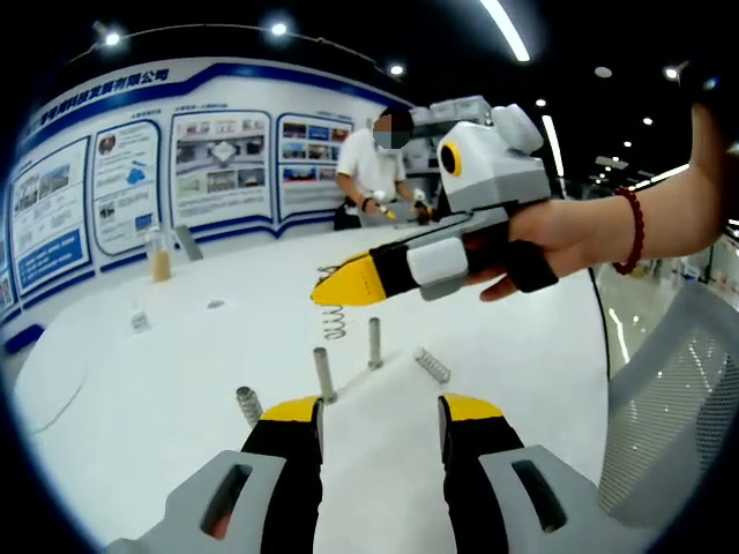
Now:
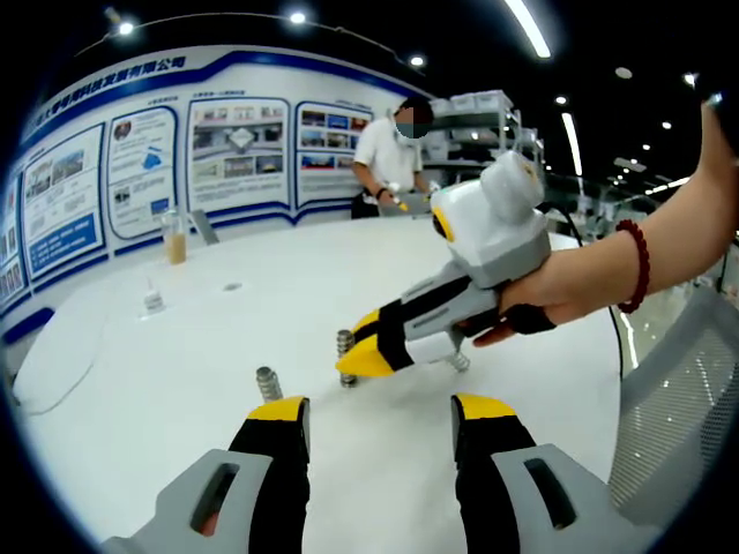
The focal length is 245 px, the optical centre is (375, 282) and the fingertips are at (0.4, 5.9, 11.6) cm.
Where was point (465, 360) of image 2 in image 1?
[446, 371]
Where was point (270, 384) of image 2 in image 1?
[250, 404]
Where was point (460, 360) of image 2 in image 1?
[441, 372]
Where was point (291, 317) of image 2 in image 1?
[272, 335]
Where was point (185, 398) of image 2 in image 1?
[172, 419]
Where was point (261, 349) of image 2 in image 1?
[244, 368]
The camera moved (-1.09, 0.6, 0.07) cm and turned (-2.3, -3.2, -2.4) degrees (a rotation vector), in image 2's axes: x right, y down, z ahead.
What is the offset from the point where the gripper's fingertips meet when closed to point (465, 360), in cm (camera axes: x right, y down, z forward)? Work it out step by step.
In image 1: (446, 371)
Lens distortion: small
Without the rotation = (446, 371) rotated by (2.3, 3.2, 2.4) degrees = (456, 365)
Disparity in x = 456 - 465 = -9 px, too small to triangulate
Depth by eye: about 23.0 cm
Right of the camera: about 9.2 cm
Down from the camera: about 8.0 cm
From the fingertips = (right, down, depth) - fingertips = (9.2, 8.0, 23.0) - (0.4, 5.9, 11.6) = (8.8, 2.1, 11.4) cm
Between the fingers? no
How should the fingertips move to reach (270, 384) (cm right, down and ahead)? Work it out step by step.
In image 1: (250, 404)
Lens distortion: too large to triangulate
Depth by eye: about 14.8 cm
Right of the camera: about -7.2 cm
Down from the camera: about 7.1 cm
From the fingertips = (right, down, depth) - fingertips = (-7.2, 7.1, 14.8) - (0.4, 5.9, 11.6) = (-7.6, 1.2, 3.2) cm
Between the fingers? no
